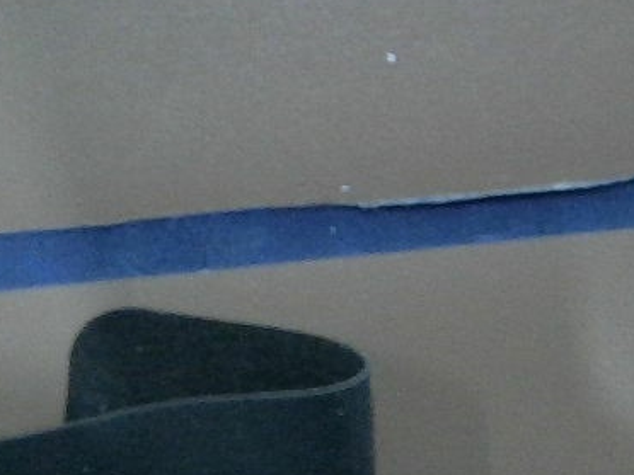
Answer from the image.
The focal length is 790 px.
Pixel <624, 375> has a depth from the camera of 14.0 cm.
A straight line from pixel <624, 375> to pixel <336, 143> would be 6.6 cm long.
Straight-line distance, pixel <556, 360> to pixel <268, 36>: 7.6 cm.
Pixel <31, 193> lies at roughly 13.8 cm from the camera.
